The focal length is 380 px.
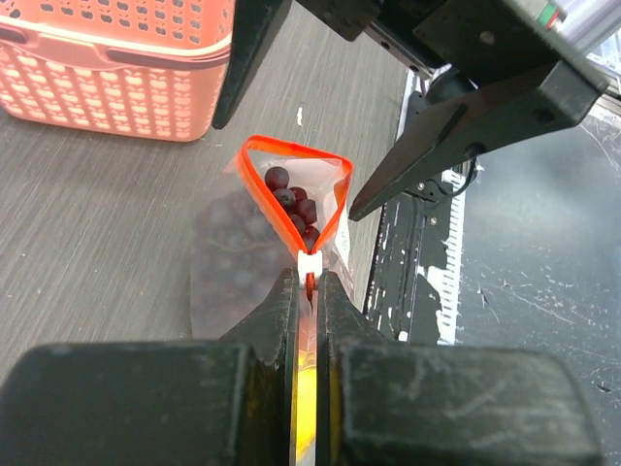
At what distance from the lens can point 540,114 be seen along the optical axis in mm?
134

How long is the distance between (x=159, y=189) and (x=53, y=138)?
134mm

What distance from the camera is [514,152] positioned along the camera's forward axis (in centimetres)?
67.0

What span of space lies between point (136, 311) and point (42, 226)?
13.7 centimetres

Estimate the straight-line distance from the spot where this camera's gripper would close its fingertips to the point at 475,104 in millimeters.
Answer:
102

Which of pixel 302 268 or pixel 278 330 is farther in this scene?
pixel 302 268

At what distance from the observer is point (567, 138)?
732mm

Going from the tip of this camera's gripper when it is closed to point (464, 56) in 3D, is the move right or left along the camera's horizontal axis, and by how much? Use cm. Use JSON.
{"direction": "right", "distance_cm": 6.4}

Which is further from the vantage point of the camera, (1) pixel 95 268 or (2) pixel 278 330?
(1) pixel 95 268

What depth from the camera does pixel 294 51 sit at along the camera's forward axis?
602 millimetres

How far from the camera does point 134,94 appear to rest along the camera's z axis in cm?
37.9

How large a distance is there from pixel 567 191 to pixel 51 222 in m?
0.788

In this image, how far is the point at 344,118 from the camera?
1.911 feet

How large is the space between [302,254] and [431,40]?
0.103m

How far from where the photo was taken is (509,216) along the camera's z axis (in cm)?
60.9

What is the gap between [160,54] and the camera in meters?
0.321

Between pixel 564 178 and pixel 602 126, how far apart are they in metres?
0.212

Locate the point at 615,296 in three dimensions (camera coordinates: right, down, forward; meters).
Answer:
(0.498, 0.101, 0.613)

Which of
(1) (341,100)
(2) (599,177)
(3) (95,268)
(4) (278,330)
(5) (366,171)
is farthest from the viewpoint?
(2) (599,177)

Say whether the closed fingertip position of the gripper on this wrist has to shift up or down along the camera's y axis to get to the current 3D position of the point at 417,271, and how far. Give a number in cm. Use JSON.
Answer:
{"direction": "down", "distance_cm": 3.3}

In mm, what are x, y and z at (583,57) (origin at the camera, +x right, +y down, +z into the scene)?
(90, -59, 124)

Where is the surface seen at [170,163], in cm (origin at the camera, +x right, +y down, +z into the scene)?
(-17.5, -8.9, 47.1)

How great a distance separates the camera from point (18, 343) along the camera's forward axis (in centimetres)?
36.0

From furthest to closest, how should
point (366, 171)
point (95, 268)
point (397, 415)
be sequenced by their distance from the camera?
point (366, 171) → point (95, 268) → point (397, 415)

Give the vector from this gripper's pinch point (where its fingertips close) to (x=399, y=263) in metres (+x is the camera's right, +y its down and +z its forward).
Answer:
(0.123, 0.022, 0.367)

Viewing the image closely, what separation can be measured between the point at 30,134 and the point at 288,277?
0.453 m

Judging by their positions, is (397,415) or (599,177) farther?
(599,177)
